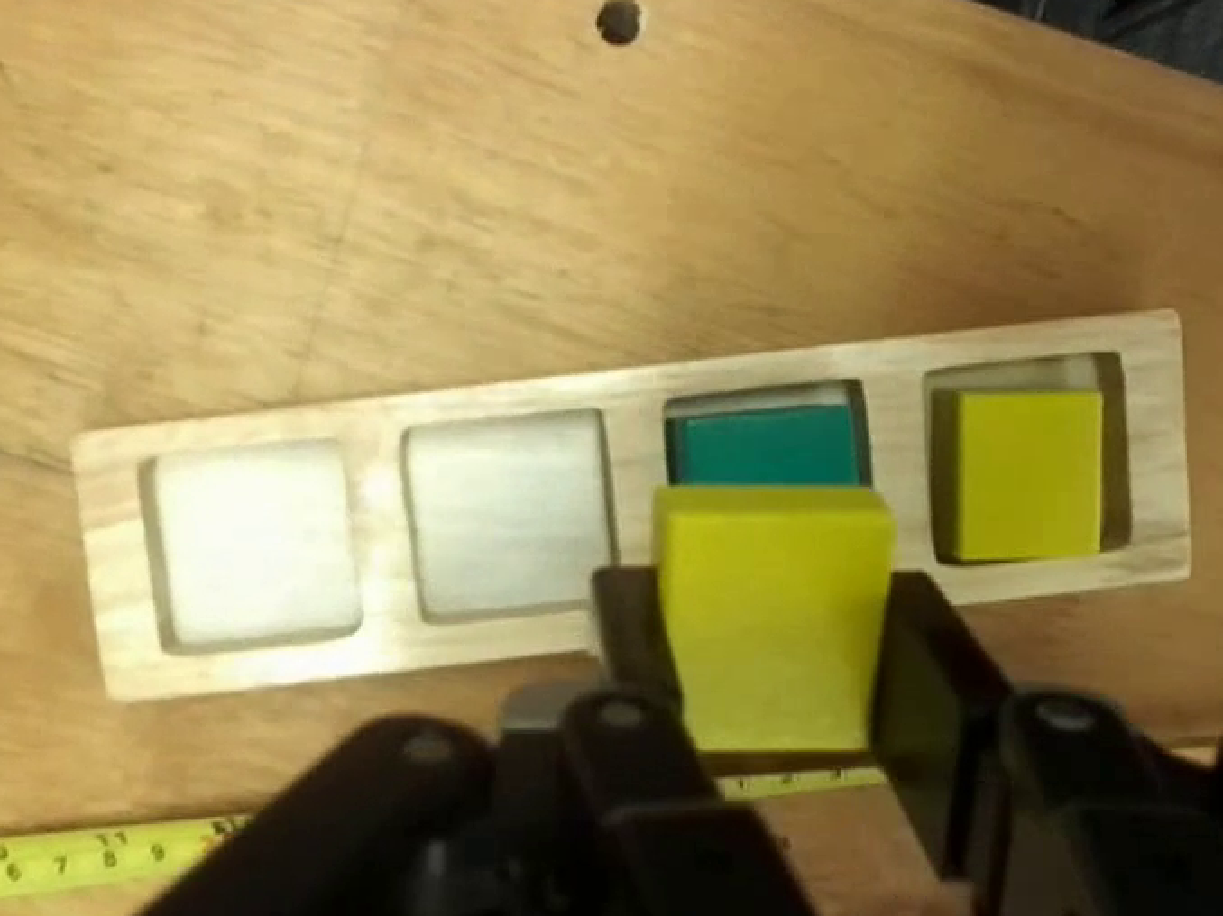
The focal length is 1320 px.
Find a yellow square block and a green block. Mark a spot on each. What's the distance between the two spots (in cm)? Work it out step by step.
Yellow square block: pixel (1023, 430), depth ~ 24.9 cm
Green block: pixel (790, 444), depth ~ 23.9 cm
Offset in the image plane ~ 4.6 cm
Depth offset = 24.9 - 23.9 = 1.0 cm
Distance = sqrt(offset in the image plane**2 + depth offset**2) = sqrt(4.6**2 + 1.0**2) = 4.7 cm
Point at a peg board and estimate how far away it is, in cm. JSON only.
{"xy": [1023, 354], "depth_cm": 25.3}
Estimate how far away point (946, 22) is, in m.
0.26
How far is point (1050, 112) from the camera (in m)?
0.26
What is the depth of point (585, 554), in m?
0.26
